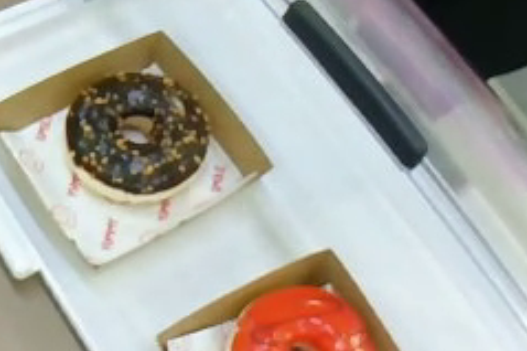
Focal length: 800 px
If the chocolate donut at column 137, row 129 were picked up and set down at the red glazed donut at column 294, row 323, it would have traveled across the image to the right.
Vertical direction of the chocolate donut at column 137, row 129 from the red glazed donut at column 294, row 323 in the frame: up
